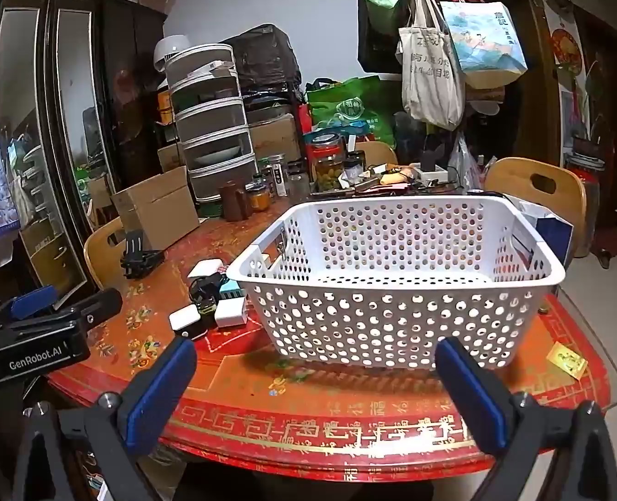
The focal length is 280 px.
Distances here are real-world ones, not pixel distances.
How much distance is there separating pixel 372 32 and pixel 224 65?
0.635 m

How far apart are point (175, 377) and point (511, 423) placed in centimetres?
11.5

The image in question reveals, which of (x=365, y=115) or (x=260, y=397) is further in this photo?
(x=365, y=115)

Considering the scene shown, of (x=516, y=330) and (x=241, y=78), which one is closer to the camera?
(x=516, y=330)

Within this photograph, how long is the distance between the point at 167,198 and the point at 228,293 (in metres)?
0.474

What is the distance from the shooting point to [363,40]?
90.8cm

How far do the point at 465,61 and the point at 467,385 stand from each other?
40.32 inches

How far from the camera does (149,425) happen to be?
0.066 metres

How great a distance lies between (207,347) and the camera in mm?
366

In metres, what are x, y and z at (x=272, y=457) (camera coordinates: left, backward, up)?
(0.035, -0.211, -0.193)

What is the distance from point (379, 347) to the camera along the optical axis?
25.6cm

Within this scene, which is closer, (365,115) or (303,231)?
(303,231)

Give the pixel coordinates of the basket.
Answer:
(393,280)

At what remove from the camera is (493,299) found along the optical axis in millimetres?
183

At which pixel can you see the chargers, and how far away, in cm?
(209, 303), 39.7 cm

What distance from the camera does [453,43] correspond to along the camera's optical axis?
26.59 inches

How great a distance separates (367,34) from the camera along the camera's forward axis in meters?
0.889

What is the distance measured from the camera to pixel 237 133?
34.00 inches

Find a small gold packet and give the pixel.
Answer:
(567,361)

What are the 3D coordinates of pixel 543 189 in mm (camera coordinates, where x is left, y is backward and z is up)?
(-720, -628, 193)
